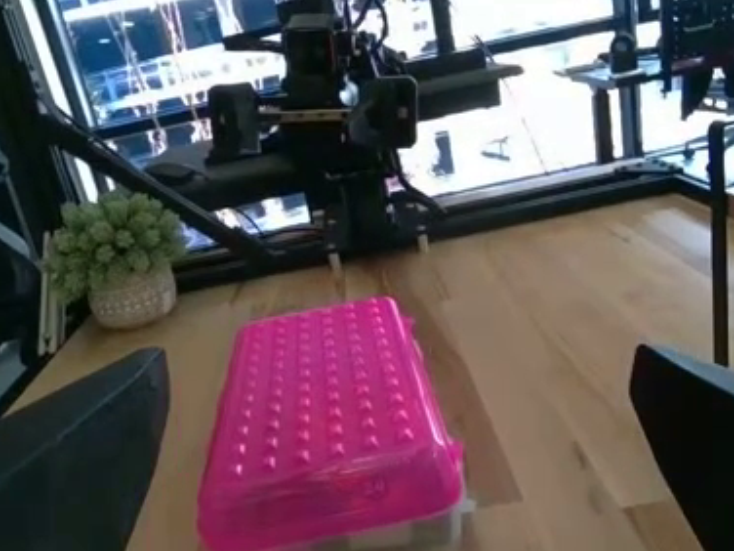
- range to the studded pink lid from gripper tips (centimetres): 20.4
